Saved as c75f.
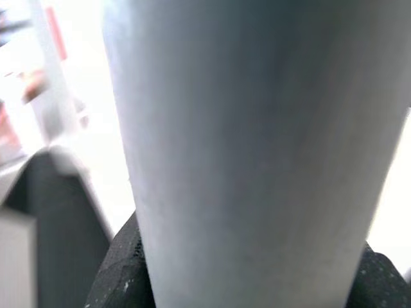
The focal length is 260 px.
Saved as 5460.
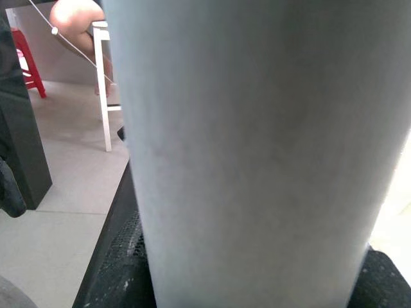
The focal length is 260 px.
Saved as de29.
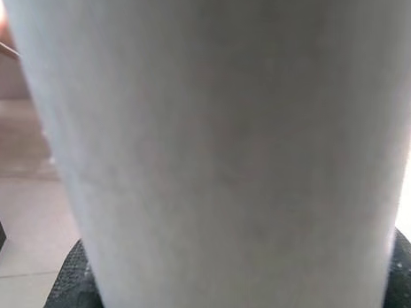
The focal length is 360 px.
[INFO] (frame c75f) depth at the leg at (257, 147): 4 centimetres.
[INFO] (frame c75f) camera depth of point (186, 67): 4 centimetres.
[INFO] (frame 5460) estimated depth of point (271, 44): 4 centimetres.
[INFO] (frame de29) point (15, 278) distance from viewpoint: 95 centimetres.
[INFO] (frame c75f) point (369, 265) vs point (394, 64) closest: Point (394, 64).
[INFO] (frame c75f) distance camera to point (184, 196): 5 centimetres.
